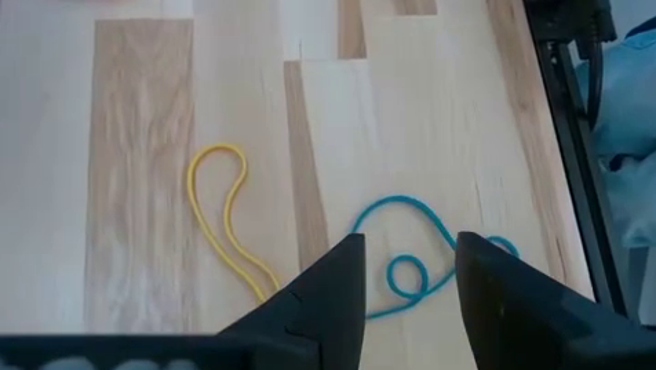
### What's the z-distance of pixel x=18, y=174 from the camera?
That's 0.209 m.

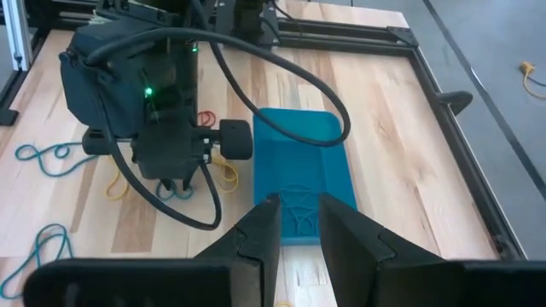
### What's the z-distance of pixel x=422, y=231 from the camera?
That's 0.410 m.

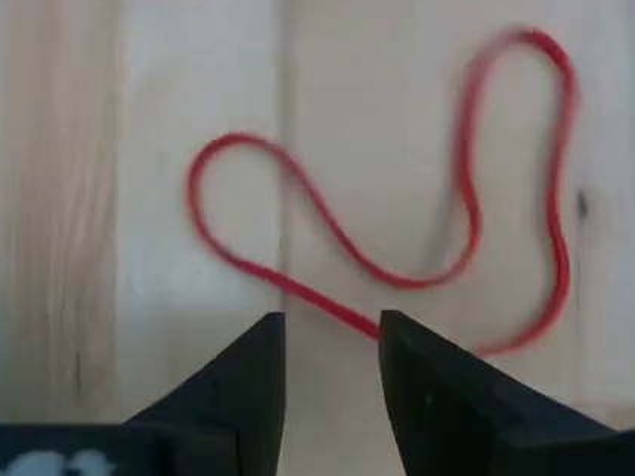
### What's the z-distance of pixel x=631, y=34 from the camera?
That's 0.129 m.

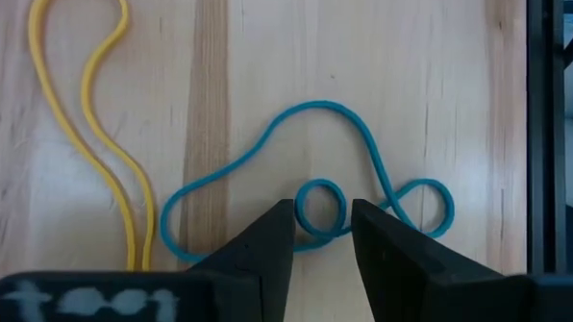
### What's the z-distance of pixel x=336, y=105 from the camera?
That's 0.109 m.

